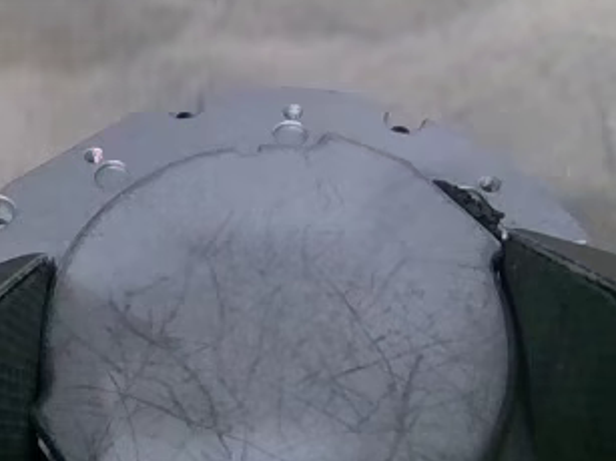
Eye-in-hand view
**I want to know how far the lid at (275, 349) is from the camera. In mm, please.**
94

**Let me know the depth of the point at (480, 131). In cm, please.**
15.5

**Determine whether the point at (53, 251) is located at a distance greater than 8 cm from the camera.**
Yes.

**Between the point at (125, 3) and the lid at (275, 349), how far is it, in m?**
0.122

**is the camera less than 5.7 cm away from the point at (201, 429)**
No.

